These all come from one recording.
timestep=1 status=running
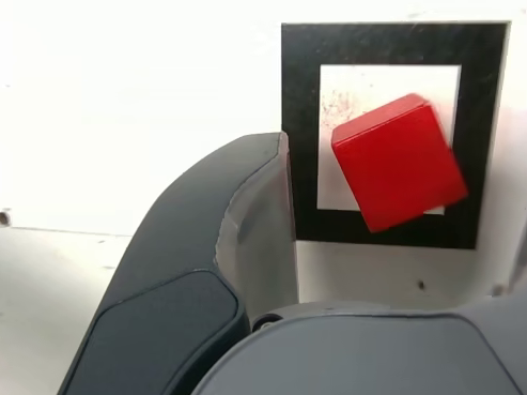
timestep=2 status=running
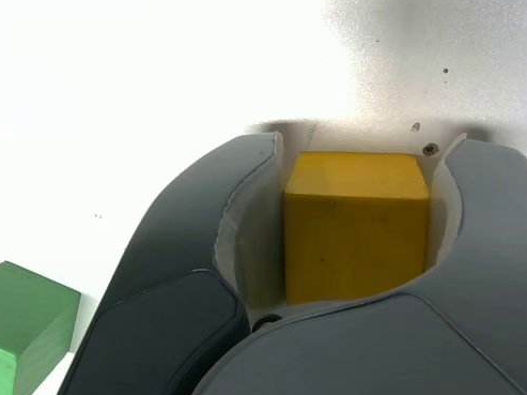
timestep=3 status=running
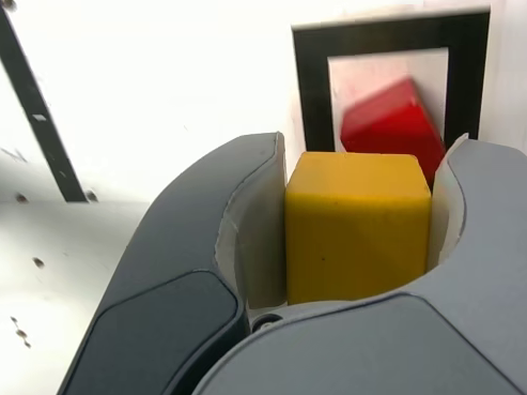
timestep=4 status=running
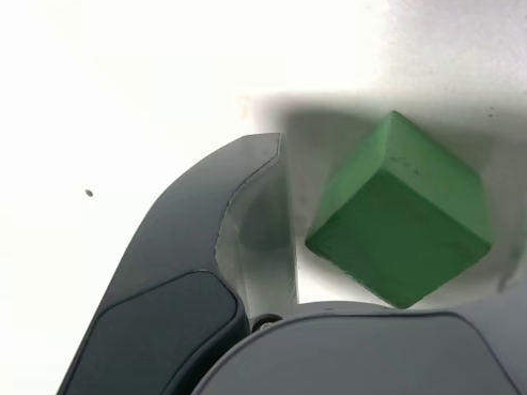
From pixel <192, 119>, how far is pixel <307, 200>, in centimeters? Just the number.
5.7
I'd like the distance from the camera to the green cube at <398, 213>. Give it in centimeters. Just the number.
11.5
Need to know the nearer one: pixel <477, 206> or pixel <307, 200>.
pixel <477, 206>
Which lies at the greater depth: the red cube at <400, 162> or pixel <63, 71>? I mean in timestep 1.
pixel <63, 71>
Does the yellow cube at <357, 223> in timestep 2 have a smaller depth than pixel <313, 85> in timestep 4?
Yes
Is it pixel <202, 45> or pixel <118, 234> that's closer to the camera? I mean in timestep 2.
pixel <202, 45>
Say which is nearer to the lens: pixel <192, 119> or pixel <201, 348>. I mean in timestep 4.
pixel <201, 348>
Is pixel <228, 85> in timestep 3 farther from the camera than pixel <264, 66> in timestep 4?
Yes
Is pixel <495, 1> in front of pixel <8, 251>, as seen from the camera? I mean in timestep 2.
Yes
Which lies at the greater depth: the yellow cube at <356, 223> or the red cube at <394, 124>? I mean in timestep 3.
red cube
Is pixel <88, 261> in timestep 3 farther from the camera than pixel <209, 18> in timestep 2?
Yes
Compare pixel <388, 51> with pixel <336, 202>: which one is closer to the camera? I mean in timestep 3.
pixel <336, 202>
